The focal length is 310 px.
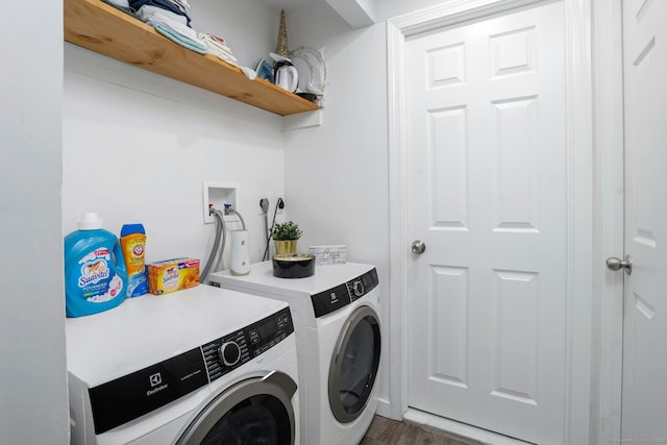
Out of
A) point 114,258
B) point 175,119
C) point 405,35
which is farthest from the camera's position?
point 405,35

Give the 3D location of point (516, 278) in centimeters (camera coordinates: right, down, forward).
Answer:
(89, 28, 154)

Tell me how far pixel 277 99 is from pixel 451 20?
0.97 m

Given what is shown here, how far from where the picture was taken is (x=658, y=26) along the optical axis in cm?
92

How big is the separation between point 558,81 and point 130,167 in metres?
1.88

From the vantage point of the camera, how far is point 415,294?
69.2 inches

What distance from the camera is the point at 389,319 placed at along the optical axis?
1.75m

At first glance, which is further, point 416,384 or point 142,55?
point 416,384

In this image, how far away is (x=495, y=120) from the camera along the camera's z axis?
154 centimetres

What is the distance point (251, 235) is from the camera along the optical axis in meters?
1.84

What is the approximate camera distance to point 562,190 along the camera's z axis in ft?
4.68

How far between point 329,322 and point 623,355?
3.99 ft

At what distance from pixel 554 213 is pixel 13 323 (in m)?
1.77

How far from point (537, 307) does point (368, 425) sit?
39.9 inches

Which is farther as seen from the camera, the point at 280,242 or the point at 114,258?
the point at 280,242

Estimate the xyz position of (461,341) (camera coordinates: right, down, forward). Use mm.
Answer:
(673, 626, 1657)

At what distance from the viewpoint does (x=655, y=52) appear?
3.12ft

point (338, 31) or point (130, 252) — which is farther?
point (338, 31)

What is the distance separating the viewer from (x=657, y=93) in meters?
0.94

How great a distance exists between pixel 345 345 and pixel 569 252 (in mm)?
1083

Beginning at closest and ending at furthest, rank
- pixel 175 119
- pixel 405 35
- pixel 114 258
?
pixel 114 258, pixel 175 119, pixel 405 35

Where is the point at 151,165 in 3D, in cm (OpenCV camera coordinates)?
(-77, -24, 133)

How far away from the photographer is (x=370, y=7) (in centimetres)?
166
